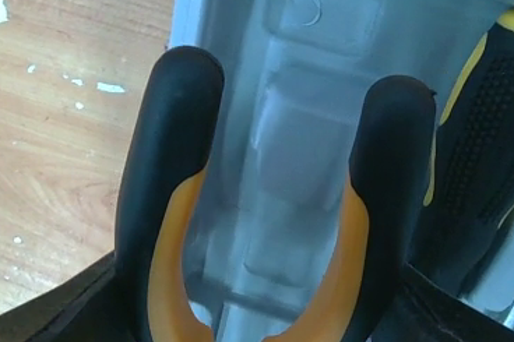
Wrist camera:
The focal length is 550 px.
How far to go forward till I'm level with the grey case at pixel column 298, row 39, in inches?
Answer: 1.3
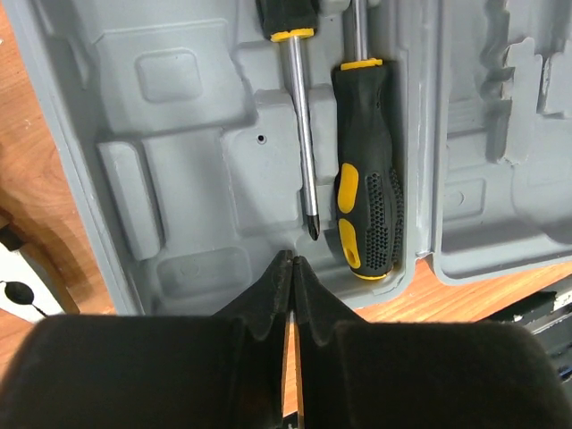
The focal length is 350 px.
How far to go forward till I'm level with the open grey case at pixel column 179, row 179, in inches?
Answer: 0.5
